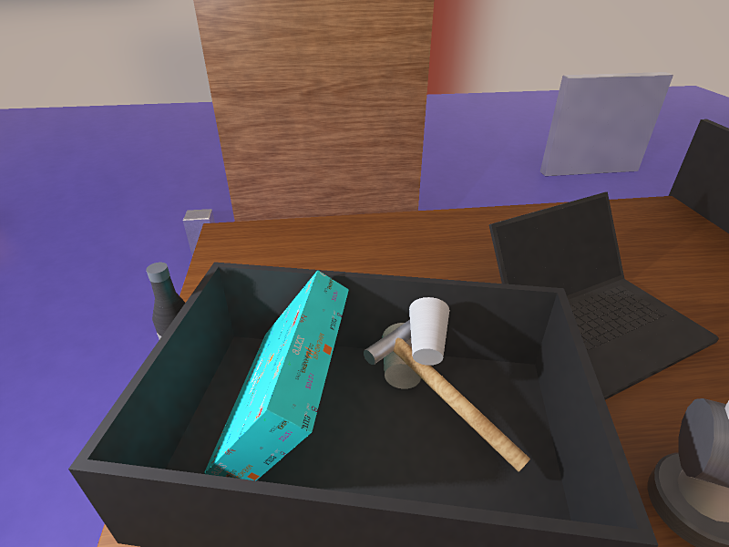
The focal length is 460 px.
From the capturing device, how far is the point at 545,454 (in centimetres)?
69.2

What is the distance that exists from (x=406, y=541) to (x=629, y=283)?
0.814 meters

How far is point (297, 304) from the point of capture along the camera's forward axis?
0.733 m

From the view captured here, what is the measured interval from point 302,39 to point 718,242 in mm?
1482

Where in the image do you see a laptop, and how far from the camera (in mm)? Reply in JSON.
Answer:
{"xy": [596, 290], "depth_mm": 1006}

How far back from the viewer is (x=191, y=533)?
547 millimetres

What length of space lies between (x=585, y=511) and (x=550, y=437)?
0.154 m

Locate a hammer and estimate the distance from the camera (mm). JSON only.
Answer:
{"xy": [446, 393], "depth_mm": 691}

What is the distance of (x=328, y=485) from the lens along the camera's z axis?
65.3cm

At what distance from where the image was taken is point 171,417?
0.680 metres

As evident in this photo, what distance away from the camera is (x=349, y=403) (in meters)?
0.769

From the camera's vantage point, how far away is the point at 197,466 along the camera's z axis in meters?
0.677

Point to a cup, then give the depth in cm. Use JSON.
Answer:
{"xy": [428, 329], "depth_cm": 69.9}

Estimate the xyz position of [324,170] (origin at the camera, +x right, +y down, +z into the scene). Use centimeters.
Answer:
(-17.3, -44.8, 200.4)

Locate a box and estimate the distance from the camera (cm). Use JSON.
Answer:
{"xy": [282, 384], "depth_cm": 56.3}

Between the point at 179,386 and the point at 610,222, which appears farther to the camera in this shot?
the point at 610,222

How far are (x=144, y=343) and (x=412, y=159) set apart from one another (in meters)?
1.362

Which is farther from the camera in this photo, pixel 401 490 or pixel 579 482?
pixel 401 490

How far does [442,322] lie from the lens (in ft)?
2.343

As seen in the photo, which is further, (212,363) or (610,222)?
(610,222)

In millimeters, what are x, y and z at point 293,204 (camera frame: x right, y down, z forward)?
(-320, -312, 2079)
